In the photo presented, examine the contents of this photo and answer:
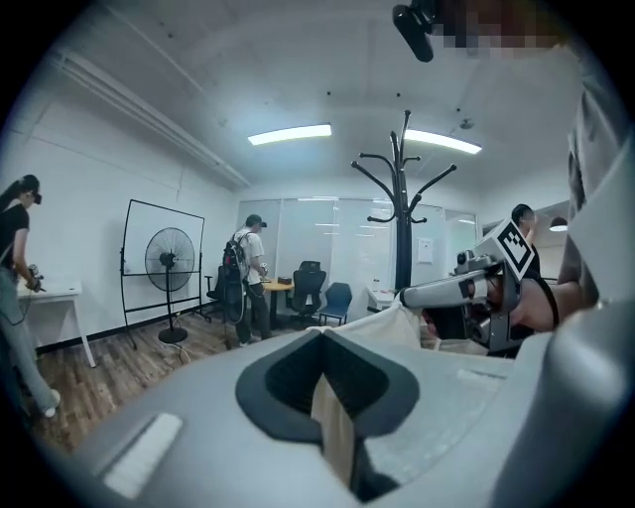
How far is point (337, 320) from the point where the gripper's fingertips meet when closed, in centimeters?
288.7

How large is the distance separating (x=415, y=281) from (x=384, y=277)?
2.004 ft

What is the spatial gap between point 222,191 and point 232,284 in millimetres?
2487

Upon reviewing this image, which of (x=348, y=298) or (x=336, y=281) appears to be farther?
(x=336, y=281)

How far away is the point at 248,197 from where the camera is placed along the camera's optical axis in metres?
3.105

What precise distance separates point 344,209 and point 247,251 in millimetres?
1941

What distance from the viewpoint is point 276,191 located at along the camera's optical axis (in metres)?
2.995

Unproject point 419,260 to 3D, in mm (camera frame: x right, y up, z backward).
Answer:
(1864, -80, -2483)

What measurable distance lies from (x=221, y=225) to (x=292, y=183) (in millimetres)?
1780

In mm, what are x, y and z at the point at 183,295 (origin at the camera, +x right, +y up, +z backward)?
(-2417, -694, -2066)

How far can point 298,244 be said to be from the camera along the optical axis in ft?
9.453

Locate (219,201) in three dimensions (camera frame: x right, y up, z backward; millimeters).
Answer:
(-2151, 1178, -2783)

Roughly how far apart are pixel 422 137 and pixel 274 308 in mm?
3448

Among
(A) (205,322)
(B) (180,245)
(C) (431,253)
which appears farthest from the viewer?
(C) (431,253)

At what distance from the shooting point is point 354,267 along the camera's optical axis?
2.689 meters

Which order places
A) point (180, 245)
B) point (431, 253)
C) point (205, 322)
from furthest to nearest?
point (431, 253)
point (205, 322)
point (180, 245)

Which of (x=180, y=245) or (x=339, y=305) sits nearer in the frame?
(x=180, y=245)

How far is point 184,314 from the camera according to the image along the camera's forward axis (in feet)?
6.768

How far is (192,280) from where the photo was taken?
2285 millimetres

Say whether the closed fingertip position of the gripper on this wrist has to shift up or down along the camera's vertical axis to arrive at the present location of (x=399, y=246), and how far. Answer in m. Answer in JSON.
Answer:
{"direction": "up", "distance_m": 0.086}

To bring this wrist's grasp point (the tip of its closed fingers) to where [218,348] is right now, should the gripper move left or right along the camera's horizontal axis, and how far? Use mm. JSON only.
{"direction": "left", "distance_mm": 1242}

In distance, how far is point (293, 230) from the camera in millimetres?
2906

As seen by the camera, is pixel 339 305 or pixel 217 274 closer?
pixel 339 305

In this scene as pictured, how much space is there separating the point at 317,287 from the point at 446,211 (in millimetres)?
2906

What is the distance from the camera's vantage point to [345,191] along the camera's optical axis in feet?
9.033

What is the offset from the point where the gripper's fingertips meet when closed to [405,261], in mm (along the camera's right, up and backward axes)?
(282, 36, -352)

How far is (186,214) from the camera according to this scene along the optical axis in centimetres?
178.0
